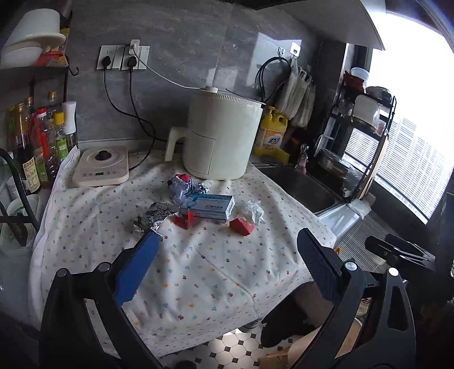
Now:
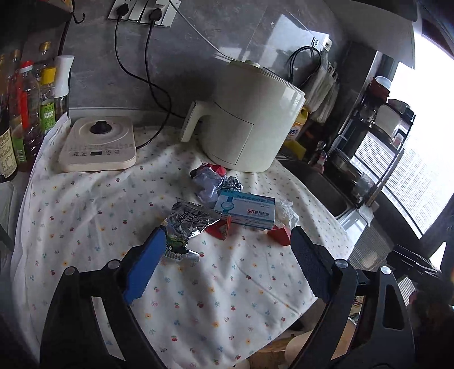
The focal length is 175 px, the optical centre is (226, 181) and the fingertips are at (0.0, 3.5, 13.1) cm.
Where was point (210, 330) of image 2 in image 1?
[161, 289]
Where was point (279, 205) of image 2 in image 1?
[243, 203]
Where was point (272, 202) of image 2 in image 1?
[229, 198]
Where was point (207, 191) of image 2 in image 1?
[177, 195]
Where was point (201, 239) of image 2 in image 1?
[168, 227]
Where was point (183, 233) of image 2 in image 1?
[152, 221]
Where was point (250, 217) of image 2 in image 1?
[207, 210]
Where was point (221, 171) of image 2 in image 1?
[186, 178]
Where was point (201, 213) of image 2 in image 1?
[169, 208]
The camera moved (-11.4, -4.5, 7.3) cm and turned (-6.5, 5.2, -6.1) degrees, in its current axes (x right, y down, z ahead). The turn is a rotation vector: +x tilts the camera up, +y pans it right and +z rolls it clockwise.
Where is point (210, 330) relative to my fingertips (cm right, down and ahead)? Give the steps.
Same point in image 1: (161, 289)
Lens distortion: too large to triangulate
Depth ~ 14.5 cm
Right of the camera ~ -1.9 cm
Down from the camera ~ 16.9 cm
From the fingertips = (right, down, depth) - fingertips = (-1.9, 16.9, 14.5) - (0.0, 3.5, 13.1) = (-1.9, 13.4, 1.4) cm
If I closed now, would that point be between the fingertips? no
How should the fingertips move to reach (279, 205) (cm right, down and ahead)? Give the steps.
Same point in image 1: (243, 203)
Lens distortion: small
Without the rotation = (243, 203) rotated by (6.5, -5.2, 6.1) degrees = (226, 184)
Shift in x = 226 - 279 = -53 px
Pixels from centre = 226 - 226 = 0 px
Depth = (focal length * move right - pixels from centre * move ahead) / shift = (175 * (-11.4) - 0 * 7.3) / (-53) = (-1995 - 0) / (-53) = -1995 / (-53) = 37.6 cm
Right of the camera ~ 11.7 cm
Down from the camera ~ 5.4 cm
From the fingertips = (right, down, depth) - fingertips = (11.7, 5.4, 37.6) - (0.0, 3.5, 13.1) = (11.7, 1.9, 24.5) cm
If I closed now, would that point be between the fingertips? no
